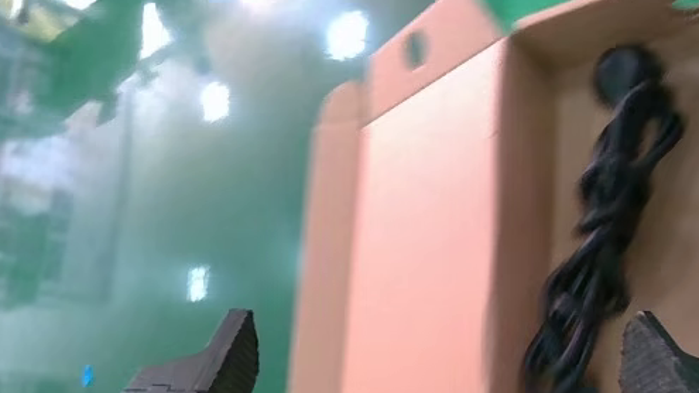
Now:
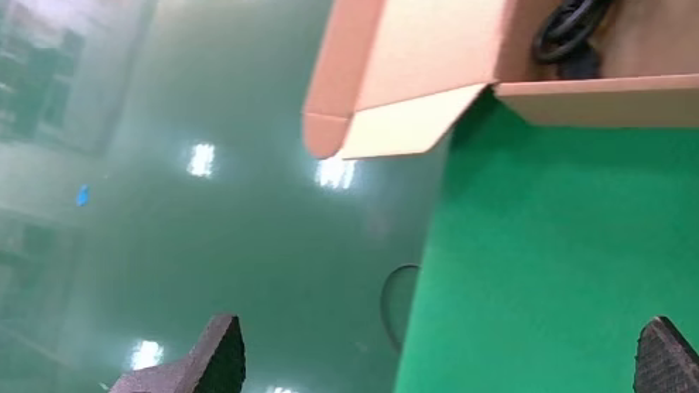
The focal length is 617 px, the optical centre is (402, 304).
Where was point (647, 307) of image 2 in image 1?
out of view
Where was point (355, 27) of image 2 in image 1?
[331, 318]
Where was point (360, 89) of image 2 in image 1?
[347, 385]
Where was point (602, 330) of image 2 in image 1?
out of view
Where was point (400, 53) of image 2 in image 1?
[381, 354]
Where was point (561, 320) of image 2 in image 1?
out of view
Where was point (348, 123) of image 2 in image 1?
out of view
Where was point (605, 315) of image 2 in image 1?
out of view
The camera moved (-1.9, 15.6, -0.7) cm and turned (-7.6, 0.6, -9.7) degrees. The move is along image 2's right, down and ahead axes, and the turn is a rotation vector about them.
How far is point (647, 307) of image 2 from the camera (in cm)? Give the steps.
Match in image 1: out of view, so can't triangulate
Estimated depth ≈ 32.3 cm
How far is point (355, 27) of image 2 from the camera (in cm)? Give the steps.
Match in image 1: (331, 318)
Lens distortion: small
Without the rotation = (331, 318) rotated by (7.6, -0.6, 9.7) degrees = (330, 223)
Parallax in y = 223 - 27 = 196 px
Pixels from centre = 223 - 304 = -81 px
Depth = (focal length × move down - pixels from centre × move ahead) / parallax = (617 × 15.6 - (-81) × (-0.7)) / 196 = (9625.2 - 56.7) / 196 = 9568.5 / 196 = 48.8 cm
